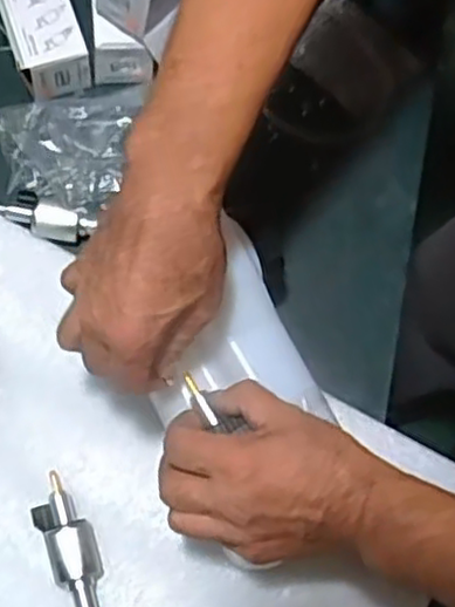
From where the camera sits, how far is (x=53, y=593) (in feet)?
1.92

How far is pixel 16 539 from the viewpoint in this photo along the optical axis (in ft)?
1.94

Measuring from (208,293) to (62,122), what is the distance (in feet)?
0.98

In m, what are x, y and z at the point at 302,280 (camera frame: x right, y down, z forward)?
(0.064, -0.020, 0.692)

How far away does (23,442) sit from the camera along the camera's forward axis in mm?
610

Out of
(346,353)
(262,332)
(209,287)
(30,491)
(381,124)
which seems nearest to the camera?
(209,287)

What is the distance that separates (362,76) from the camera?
0.74 metres

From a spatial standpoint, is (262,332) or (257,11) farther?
(262,332)

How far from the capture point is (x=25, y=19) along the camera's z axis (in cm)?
68.1

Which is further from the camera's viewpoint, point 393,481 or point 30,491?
point 30,491

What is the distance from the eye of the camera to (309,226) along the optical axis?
27.90 inches

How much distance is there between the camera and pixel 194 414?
0.52 meters

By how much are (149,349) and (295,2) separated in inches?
7.77

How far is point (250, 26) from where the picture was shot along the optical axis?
15.05 inches

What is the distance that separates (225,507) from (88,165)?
0.34 m

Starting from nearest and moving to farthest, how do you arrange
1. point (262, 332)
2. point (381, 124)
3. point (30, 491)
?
1. point (262, 332)
2. point (30, 491)
3. point (381, 124)

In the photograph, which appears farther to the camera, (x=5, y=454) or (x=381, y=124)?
(x=381, y=124)

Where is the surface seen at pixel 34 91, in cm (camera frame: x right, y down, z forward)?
(-17.2, -18.9, 69.7)

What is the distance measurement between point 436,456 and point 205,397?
224 millimetres

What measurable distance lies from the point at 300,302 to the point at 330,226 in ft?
0.26

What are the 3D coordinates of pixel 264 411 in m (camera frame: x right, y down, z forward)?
(0.023, 0.068, 0.500)

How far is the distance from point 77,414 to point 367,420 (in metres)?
0.23

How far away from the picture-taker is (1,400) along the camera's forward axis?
2.023ft
